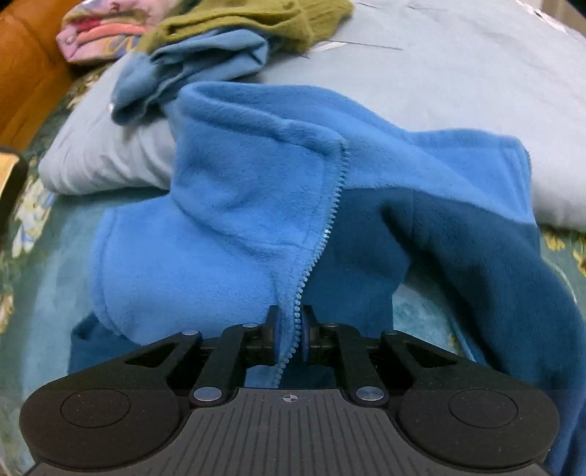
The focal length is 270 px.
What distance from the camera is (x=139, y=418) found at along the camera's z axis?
0.045m

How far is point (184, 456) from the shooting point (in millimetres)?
38

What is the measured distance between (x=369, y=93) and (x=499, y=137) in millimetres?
125

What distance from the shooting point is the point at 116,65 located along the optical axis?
1.129 ft

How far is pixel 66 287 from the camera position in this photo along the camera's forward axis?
0.268 metres

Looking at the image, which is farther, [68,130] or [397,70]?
[68,130]

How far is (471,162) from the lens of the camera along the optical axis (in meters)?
0.167

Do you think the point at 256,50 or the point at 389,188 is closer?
the point at 389,188

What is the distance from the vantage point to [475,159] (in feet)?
0.547

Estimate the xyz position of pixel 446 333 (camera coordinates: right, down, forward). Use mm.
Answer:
(115, 61, 170)

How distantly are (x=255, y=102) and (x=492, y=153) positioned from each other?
0.186 metres

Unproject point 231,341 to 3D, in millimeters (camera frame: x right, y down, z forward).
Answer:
(-19, 30, 87)

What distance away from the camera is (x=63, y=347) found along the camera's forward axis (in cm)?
23.5

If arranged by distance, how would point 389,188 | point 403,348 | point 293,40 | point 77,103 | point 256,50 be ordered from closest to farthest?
point 403,348
point 389,188
point 256,50
point 293,40
point 77,103

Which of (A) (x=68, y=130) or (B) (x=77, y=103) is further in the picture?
(B) (x=77, y=103)

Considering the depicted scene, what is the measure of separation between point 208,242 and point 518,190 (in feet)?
0.768

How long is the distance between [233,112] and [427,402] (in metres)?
0.163

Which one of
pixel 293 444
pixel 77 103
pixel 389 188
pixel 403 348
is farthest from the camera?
pixel 77 103

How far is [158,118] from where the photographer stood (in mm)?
223

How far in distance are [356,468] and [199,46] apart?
0.270 meters

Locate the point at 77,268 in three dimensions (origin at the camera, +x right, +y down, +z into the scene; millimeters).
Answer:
(-273, 24, 274)

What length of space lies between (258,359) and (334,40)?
365mm

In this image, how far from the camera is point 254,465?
3.8 centimetres
